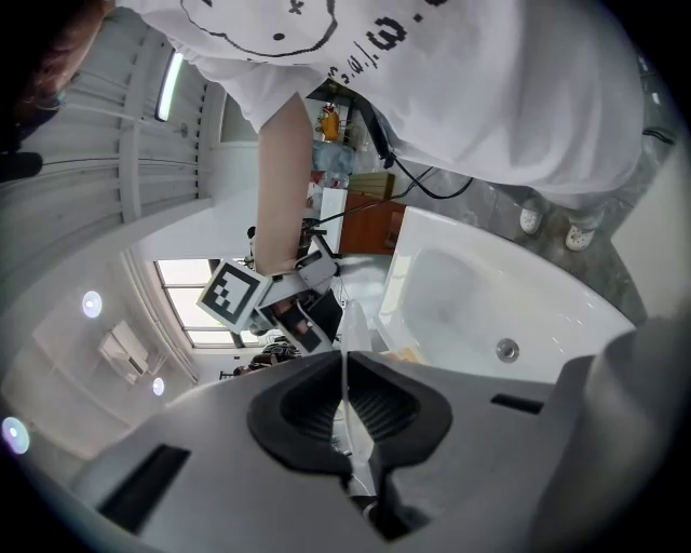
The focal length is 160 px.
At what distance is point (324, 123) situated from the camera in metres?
2.202

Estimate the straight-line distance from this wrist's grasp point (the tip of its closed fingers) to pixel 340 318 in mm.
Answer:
128

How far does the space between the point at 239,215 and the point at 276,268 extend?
3.544 meters

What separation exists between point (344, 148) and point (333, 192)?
1759 millimetres

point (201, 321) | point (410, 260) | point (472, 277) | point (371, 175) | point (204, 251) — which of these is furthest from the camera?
point (201, 321)

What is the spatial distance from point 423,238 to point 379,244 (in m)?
0.814

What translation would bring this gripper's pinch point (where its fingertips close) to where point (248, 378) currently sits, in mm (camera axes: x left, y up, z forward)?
(51, 5, -49)

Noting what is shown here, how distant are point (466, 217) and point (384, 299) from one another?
85.1 centimetres

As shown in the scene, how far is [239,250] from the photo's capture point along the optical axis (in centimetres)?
317.5

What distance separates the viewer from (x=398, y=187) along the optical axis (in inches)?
55.63

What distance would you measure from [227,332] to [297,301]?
5752 millimetres

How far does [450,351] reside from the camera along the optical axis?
1.098 ft

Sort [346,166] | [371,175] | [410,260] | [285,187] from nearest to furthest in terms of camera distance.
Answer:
[285,187], [410,260], [371,175], [346,166]

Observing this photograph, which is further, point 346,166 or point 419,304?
point 346,166

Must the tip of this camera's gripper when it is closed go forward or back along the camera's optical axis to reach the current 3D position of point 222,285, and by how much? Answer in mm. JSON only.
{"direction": "forward", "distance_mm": 40}

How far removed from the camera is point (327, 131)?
2220 millimetres

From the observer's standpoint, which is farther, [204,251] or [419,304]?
[204,251]

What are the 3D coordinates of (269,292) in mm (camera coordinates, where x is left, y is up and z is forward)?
(75, -20, 158)

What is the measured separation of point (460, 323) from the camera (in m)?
0.357

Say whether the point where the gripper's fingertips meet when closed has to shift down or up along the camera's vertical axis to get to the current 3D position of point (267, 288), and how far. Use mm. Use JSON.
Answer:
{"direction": "up", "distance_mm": 37}

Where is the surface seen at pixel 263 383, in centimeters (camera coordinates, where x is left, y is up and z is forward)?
(3.4, -4.8, 5.8)

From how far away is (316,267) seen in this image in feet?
0.670

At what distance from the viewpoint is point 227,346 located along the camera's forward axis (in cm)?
446.3

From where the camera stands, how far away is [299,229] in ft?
0.701

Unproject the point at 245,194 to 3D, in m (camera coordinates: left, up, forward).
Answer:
(1.918, 1.548, 2.778)

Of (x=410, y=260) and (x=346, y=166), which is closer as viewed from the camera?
(x=410, y=260)

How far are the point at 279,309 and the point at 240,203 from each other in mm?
3589
